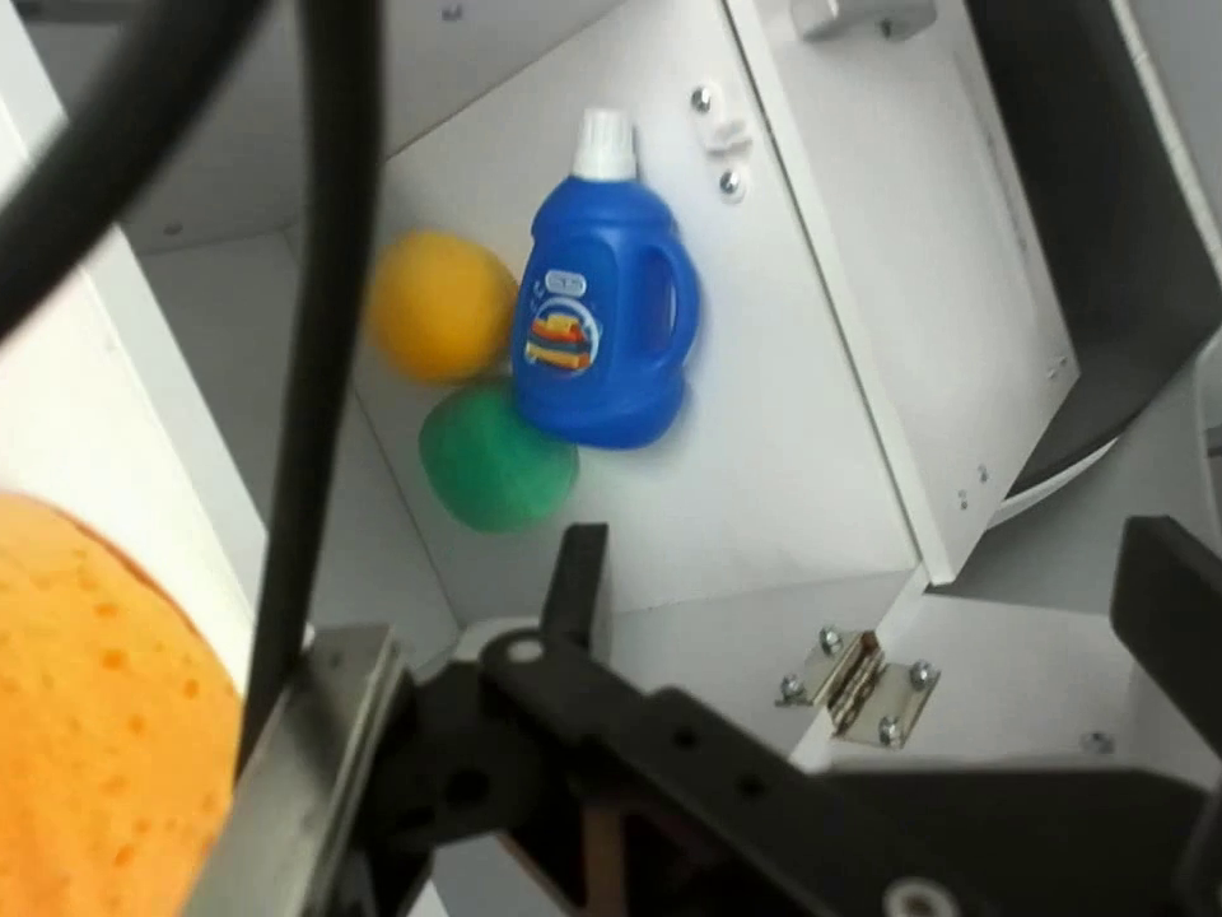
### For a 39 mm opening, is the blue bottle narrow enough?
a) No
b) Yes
a)

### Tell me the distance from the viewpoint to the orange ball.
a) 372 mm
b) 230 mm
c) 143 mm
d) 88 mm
a)

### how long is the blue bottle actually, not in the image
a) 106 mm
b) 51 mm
a)

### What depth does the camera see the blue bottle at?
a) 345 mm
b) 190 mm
a)

